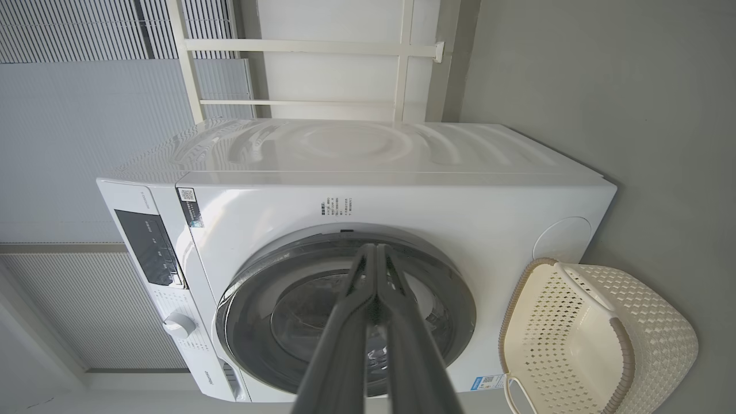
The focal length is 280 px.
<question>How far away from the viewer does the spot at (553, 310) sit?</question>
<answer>It's roughly 522 mm from the lens.</answer>
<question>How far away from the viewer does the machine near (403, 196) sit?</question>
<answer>It's roughly 415 mm from the lens.</answer>
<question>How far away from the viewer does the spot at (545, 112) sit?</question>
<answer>It's roughly 612 mm from the lens.</answer>
